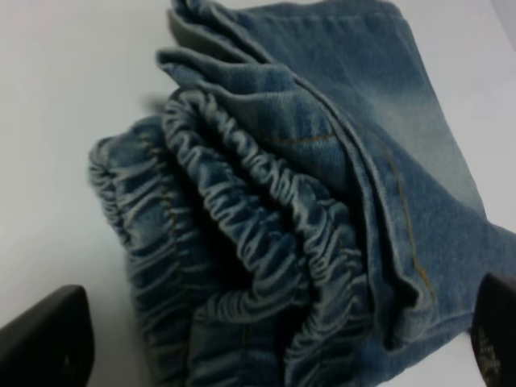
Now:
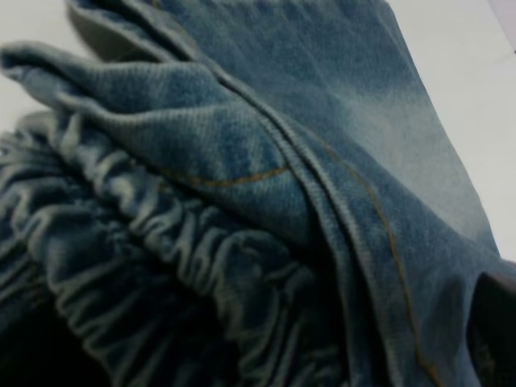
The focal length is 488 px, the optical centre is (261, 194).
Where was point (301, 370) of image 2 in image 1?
on the gripper
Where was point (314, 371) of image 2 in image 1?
on the gripper
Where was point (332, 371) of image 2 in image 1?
on the gripper
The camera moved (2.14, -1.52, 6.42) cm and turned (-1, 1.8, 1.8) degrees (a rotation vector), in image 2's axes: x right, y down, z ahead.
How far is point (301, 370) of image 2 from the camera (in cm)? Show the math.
Match in image 1: it moves with the camera, so can't triangulate
Depth by eye: about 8.3 cm
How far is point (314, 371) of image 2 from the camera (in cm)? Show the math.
Match in image 1: it moves with the camera, so can't triangulate
Depth by eye: about 8.3 cm
